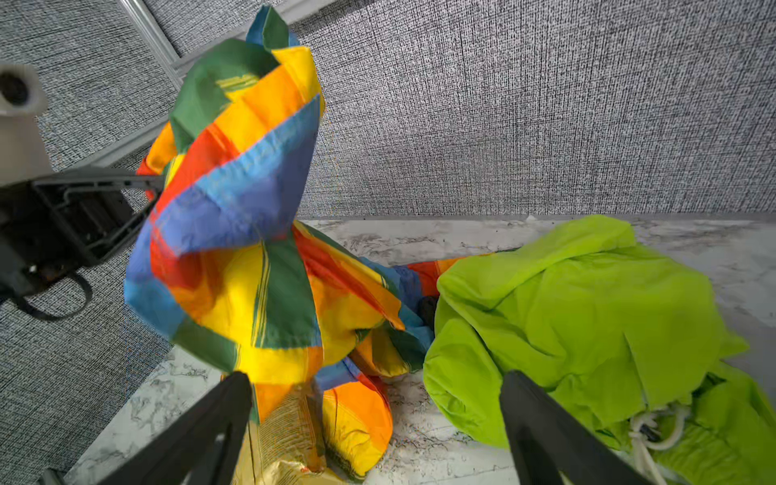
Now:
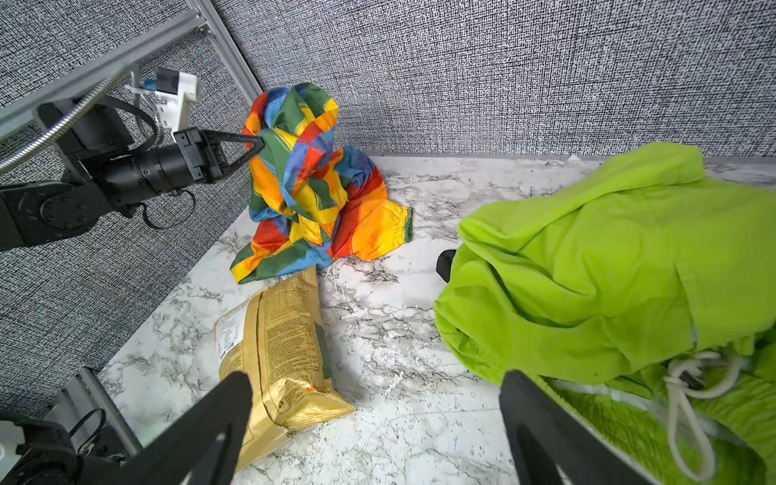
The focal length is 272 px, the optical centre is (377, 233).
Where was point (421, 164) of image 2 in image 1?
[400, 227]
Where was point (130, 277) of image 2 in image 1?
[109, 359]
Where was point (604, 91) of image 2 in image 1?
[545, 165]
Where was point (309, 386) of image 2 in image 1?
[303, 466]
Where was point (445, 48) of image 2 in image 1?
[412, 132]
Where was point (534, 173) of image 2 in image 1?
[499, 233]
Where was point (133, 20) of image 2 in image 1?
[133, 115]
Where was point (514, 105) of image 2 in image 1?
[475, 175]
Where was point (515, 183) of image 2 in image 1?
[483, 242]
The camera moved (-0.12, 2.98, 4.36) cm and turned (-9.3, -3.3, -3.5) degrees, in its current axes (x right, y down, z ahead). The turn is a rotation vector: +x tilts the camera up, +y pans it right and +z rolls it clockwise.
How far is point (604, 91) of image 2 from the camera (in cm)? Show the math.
Same point in image 1: (545, 165)
Lens distortion: small, but non-square pixels can throw off triangulation
Depth ~ 45.1 cm
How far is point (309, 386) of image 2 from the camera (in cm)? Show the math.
Same point in image 1: (303, 466)
Lens distortion: small, but non-square pixels can throw off triangulation
Depth ~ 32.8 cm
